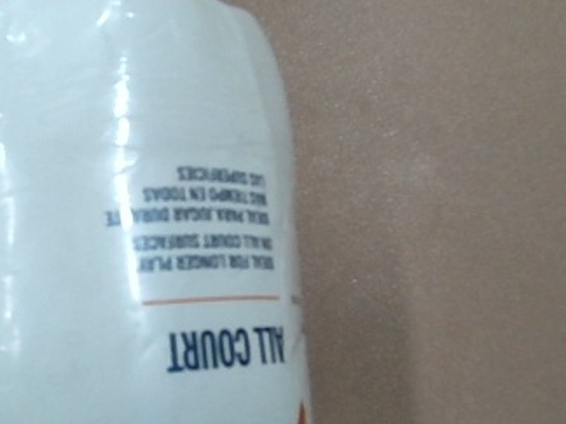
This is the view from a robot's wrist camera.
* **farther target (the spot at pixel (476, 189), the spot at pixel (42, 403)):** the spot at pixel (476, 189)
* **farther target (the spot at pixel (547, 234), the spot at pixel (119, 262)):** the spot at pixel (547, 234)
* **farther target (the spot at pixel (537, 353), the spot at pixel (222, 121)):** the spot at pixel (537, 353)
